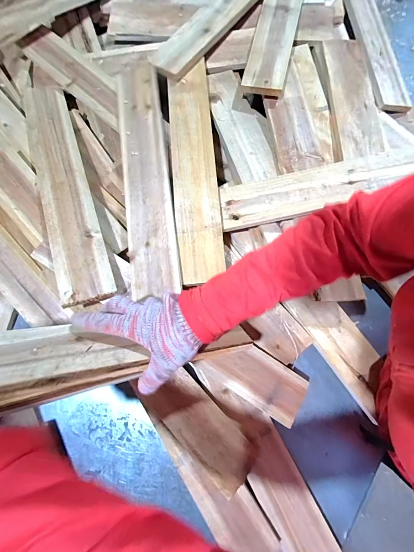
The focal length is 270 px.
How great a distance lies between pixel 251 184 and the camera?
469 millimetres

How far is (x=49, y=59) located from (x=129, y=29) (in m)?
0.20

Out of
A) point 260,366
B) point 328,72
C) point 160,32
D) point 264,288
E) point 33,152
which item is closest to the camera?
point 264,288

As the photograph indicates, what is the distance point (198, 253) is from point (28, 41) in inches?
24.40

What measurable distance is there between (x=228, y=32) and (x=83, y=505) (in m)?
0.79

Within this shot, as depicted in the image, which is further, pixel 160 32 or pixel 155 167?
pixel 160 32

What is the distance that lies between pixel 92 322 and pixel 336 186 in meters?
0.43

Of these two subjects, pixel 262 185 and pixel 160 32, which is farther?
pixel 160 32

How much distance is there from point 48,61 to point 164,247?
0.51 m

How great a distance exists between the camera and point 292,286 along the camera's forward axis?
0.30 m

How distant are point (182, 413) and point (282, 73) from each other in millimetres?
642

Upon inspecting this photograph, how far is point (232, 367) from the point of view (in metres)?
0.42

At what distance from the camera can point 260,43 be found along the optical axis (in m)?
0.52

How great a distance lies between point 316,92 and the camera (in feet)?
1.75

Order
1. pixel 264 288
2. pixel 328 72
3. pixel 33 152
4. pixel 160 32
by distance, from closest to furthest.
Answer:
1. pixel 264 288
2. pixel 33 152
3. pixel 328 72
4. pixel 160 32

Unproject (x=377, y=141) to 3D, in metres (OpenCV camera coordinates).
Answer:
(0.305, -0.242, 0.477)

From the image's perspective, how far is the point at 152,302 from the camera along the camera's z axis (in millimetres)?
319

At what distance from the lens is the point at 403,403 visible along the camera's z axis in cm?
20.8

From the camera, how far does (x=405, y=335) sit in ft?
0.72

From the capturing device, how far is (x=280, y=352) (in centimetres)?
45.4

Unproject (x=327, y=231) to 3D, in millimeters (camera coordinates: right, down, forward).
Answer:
(129, -48, 284)

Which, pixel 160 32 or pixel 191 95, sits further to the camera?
pixel 160 32

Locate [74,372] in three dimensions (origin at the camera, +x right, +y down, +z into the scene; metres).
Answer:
(-0.133, 0.097, 0.265)
